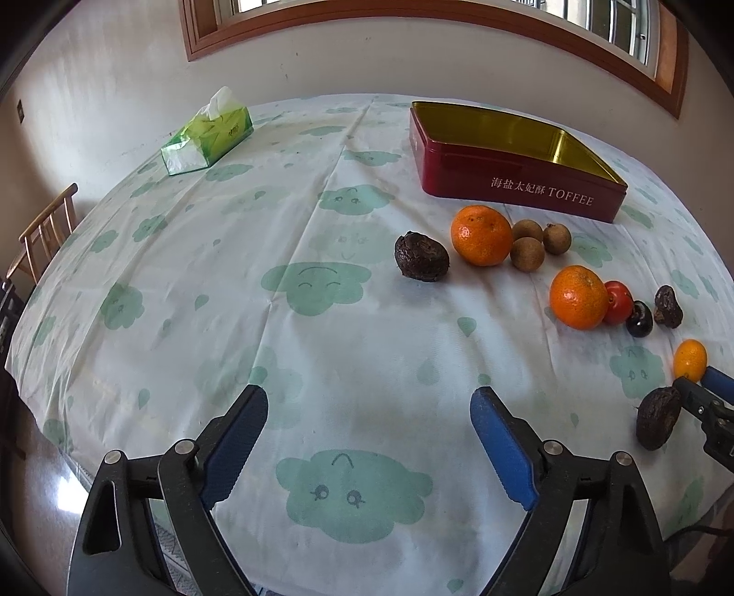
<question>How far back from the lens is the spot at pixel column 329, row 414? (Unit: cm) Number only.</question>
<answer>12.7</answer>
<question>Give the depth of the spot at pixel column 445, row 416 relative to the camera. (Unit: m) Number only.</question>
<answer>0.124</answer>
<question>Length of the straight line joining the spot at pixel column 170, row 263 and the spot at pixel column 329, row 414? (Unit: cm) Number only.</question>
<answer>19.0</answer>
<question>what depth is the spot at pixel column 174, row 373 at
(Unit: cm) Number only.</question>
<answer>14.0</answer>
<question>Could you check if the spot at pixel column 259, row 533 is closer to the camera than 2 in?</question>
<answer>No.</answer>
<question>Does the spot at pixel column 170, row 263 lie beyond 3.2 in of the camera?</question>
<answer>Yes.</answer>
